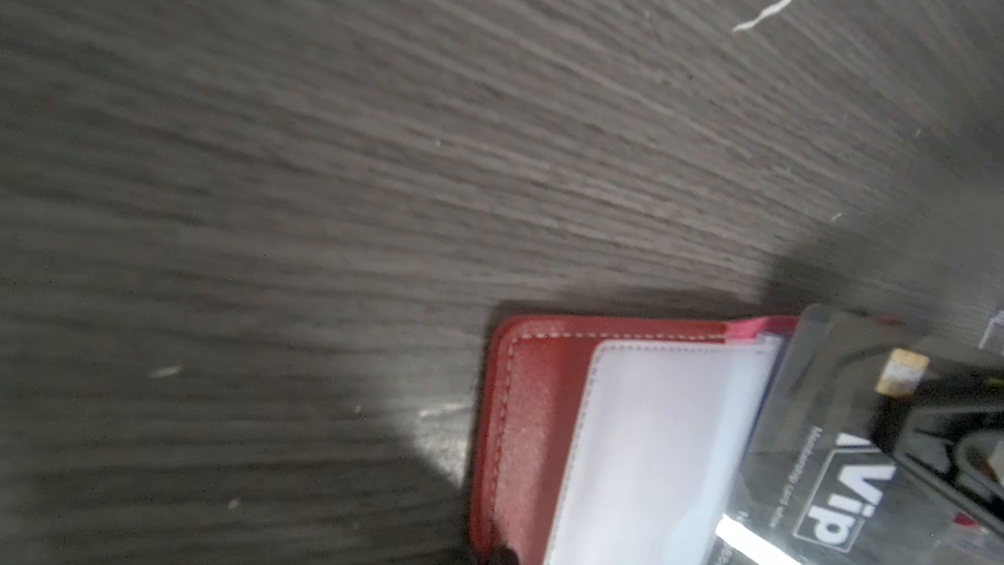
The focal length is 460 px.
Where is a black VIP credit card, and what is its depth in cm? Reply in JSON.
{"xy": [830, 530], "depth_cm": 12.0}
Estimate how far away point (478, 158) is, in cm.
7.1
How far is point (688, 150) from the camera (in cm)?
9.1
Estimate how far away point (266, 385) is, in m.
0.065
